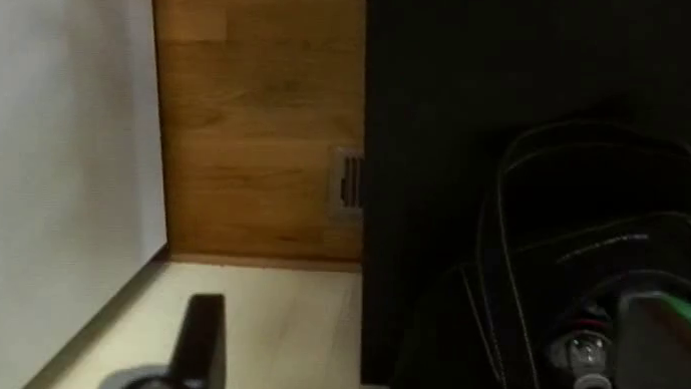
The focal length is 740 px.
Q: What's the camera's distance to the surface at <404, 223>?
[A] 172 cm
[B] 22 cm
[C] 87 cm
[D] 44 cm
A: C
Q: What distance separates the surface at <149, 213> from the surface at <145, 11>?
[A] 35 cm
[B] 63 cm
A: A
Q: Camera-to-surface at <149, 213> range?
[A] 54 cm
[B] 130 cm
[C] 84 cm
A: B
Q: So which is further, the surface at <145, 11> or the surface at <681, 163>?
[A] the surface at <145, 11>
[B] the surface at <681, 163>
A: A
Q: does the surface at <209, 59> sit further than 210 cm away from the lens
[A] Yes
[B] No
A: B
Q: am i right that the surface at <291, 262> is further from camera than the surface at <42, 184>
[A] No
[B] Yes
A: B
